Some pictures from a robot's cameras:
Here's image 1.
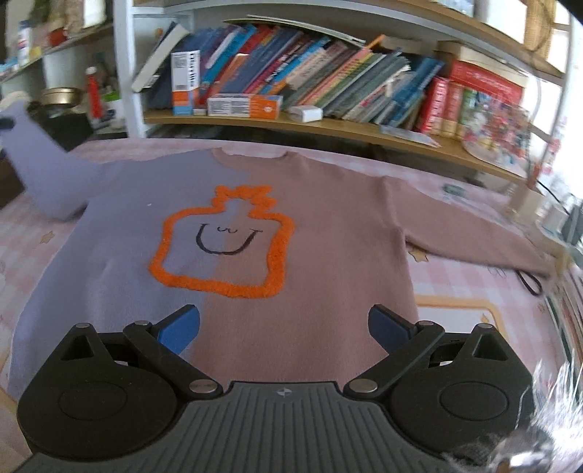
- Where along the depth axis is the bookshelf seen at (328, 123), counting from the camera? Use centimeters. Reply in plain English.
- 49.6 cm, roughly.
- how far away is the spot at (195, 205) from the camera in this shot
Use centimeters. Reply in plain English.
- 32.0 cm or so.
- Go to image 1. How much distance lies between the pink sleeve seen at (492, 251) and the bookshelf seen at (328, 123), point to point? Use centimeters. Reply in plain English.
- 37.5 cm or so.
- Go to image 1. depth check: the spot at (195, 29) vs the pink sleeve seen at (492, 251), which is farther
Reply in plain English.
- My answer is the spot at (195, 29).
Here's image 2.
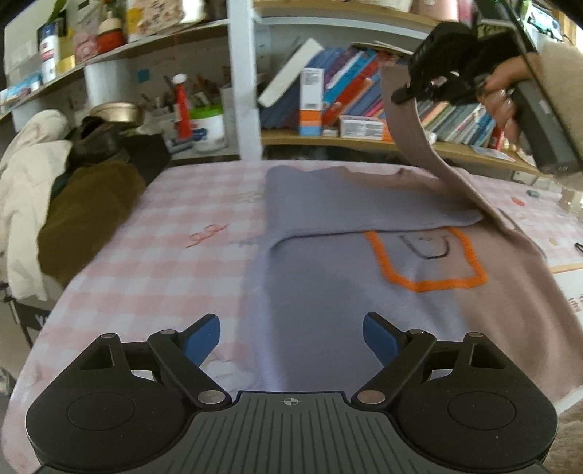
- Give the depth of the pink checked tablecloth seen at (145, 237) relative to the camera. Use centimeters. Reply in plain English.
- 33.1 cm, roughly.
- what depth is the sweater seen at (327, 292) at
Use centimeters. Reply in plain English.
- 24.4 cm from the camera.
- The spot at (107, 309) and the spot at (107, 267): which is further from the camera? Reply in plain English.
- The spot at (107, 267), I'd say.
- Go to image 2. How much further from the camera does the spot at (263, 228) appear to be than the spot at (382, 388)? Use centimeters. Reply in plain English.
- The spot at (263, 228) sits 28.0 cm further back.
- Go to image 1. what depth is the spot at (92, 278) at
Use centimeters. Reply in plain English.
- I'd estimate 22.7 cm.
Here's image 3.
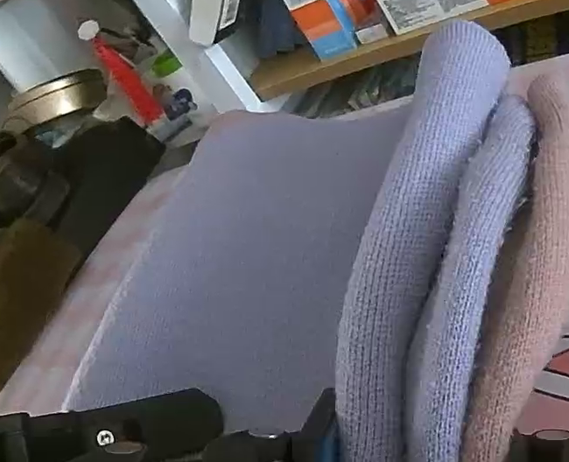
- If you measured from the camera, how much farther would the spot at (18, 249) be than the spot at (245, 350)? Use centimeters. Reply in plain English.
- It's 47.0 cm farther away.
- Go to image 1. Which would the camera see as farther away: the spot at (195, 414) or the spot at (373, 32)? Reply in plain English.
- Probably the spot at (373, 32).
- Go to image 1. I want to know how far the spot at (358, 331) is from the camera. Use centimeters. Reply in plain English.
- About 20.7 cm.
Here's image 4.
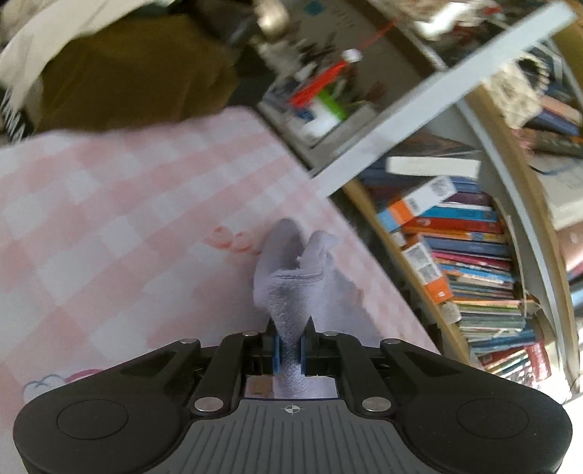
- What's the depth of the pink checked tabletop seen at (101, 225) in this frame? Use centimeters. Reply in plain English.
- The camera is 16.6 cm from the pink checked tabletop seen at (101, 225).
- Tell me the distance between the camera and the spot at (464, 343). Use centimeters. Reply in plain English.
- It's 56.6 cm away.
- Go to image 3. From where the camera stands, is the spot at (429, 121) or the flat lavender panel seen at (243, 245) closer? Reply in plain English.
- The spot at (429, 121) is in front.
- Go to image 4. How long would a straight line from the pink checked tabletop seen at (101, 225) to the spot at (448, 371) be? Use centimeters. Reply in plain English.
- It's about 20.7 cm.
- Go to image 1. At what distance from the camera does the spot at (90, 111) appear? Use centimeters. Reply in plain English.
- The spot at (90, 111) sits about 58.4 cm away.
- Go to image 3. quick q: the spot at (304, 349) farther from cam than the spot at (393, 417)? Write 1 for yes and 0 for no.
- 1
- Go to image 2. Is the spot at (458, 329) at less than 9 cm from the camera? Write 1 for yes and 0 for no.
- 0
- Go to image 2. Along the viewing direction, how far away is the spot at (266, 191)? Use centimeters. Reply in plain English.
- The depth is 38.0 cm.
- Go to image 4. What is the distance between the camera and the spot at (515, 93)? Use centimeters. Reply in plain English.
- The depth is 31.0 cm.
